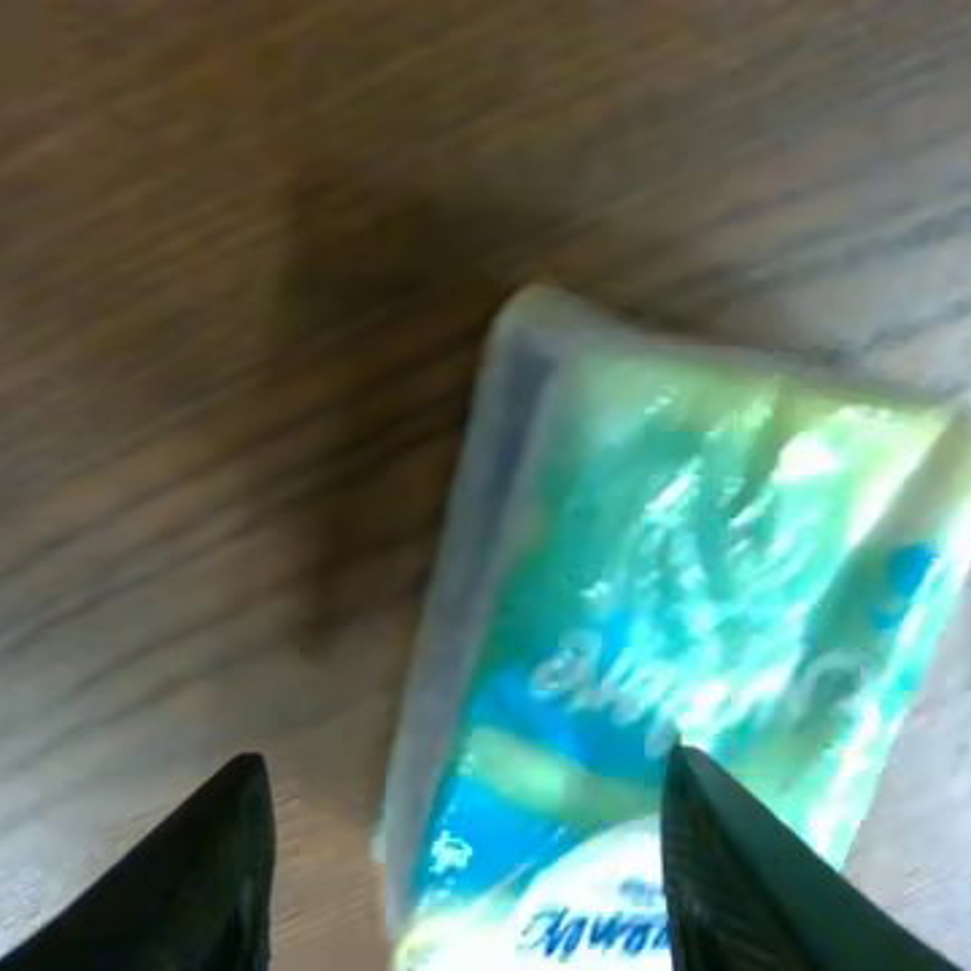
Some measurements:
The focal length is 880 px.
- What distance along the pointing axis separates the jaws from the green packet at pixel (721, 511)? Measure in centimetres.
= 1.4
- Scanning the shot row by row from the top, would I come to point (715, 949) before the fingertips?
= no
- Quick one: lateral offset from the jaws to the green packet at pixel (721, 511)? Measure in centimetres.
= 2.8 to the right
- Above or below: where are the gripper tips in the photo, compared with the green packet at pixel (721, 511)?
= below
